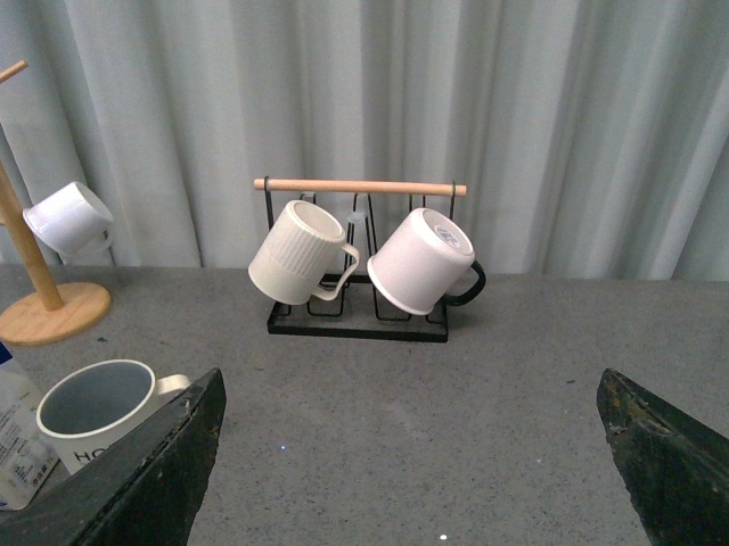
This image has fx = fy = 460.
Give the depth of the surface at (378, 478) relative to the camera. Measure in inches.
15.5 in
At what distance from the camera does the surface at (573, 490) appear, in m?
0.382 m
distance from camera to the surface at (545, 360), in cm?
52.6 cm
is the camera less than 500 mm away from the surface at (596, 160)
No
